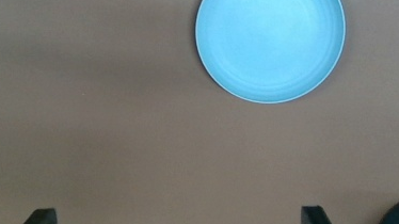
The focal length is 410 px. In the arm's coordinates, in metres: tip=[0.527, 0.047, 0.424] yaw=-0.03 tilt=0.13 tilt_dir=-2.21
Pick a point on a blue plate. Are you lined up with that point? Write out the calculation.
Blue plate: at (270, 29)
Going straight down, the gripper lands at: (220, 38)
Offset right in the picture ≈ 0.069 m
Offset up in the picture ≈ 0.012 m
Picture right, in the arm's axes = (cos(yaw), sin(yaw)) = (cos(-0.03), sin(-0.03)) = (1.000, -0.030)
Picture up, in the arm's axes = (-sin(yaw), cos(yaw)) = (0.030, 1.000)
Move = offset right · picture right + offset up · picture up = 0.069 · (1.000, -0.030) + 0.012 · (0.030, 1.000) = (0.069, 0.010) m
Goal = tip + move = (0.527, 0.047) + (0.069, 0.010) = (0.596, 0.057) m
Distance to move = √(0.069² + 0.010²) = 0.070 m
Lined up (within 0.02 m)? 0.070 ≥ 0.02, so no
